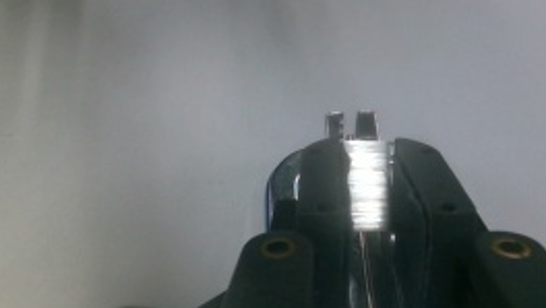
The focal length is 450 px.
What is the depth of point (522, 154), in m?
0.166
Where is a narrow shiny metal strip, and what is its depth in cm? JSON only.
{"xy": [367, 184], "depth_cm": 9.5}
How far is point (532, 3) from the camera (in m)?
0.207
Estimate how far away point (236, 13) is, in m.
0.210
